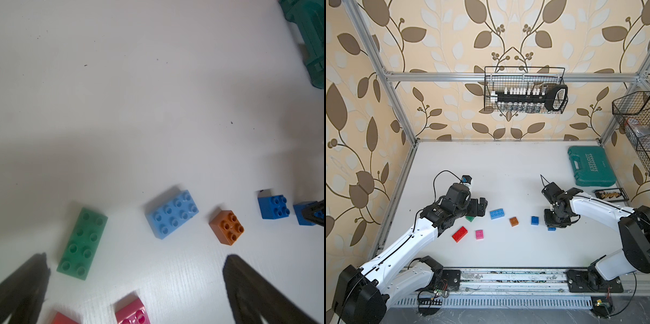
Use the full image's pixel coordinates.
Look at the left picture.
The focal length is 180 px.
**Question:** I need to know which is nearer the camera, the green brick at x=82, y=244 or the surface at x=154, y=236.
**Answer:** the green brick at x=82, y=244

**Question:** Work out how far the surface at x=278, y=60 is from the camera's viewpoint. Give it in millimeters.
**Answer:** 415 millimeters

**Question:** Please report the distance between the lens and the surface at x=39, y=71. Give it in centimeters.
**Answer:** 21.9 centimeters

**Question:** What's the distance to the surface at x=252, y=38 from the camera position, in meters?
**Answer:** 0.401 meters

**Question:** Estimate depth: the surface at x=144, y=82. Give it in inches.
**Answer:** 10.9 inches

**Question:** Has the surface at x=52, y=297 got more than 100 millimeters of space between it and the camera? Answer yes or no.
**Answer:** yes

